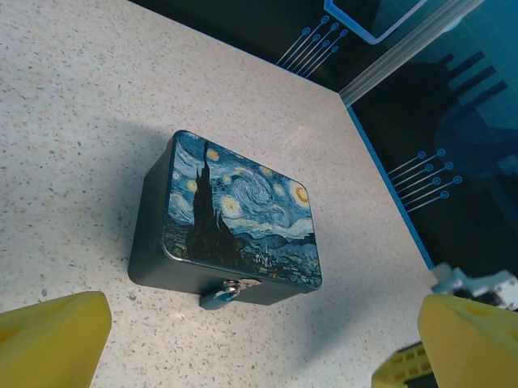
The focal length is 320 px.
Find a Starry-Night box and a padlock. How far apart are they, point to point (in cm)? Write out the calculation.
Starry-Night box: at (244, 214), depth ≈ 29.2 cm
Padlock: at (217, 297), depth ≈ 29.0 cm
Difference in the image plane ≈ 8.0 cm
Depth difference = 29.2 − 29.0 = 0.2 cm
Total distance = √(difference in the image plane² + depth difference²) = √(8.0² + 0.2²) = 8.0 cm
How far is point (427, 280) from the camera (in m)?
0.66
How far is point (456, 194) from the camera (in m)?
0.72
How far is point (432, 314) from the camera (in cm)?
8.7
